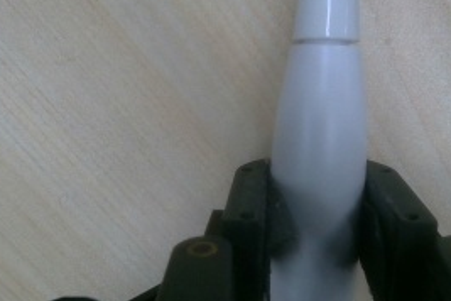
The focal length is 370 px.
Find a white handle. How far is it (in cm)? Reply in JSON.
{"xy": [321, 131], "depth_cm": 7.6}
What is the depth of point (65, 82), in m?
0.106
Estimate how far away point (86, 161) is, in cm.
11.3
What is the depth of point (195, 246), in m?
0.067
